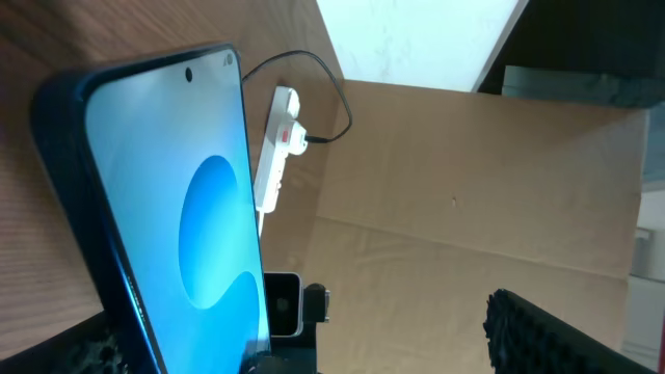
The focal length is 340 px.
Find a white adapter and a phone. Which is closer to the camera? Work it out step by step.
White adapter: pixel (285, 141), depth ~ 52.5 cm
Phone: pixel (160, 176), depth ~ 6.9 cm
Comparison: 6.9 < 52.5
Answer: phone
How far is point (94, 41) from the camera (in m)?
0.24
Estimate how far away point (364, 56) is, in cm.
84.7
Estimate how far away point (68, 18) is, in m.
0.22
